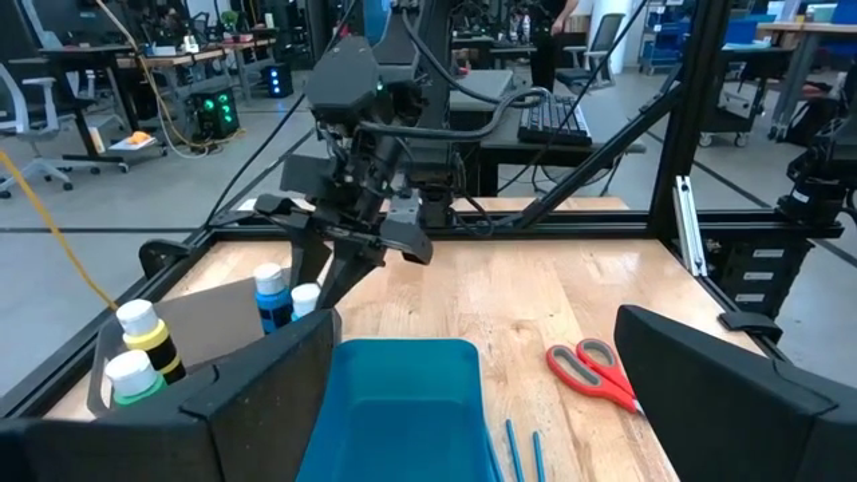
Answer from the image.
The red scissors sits 16.5 in from the camera.
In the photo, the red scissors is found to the right of the gripper.
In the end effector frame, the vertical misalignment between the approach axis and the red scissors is 8.3 in down.
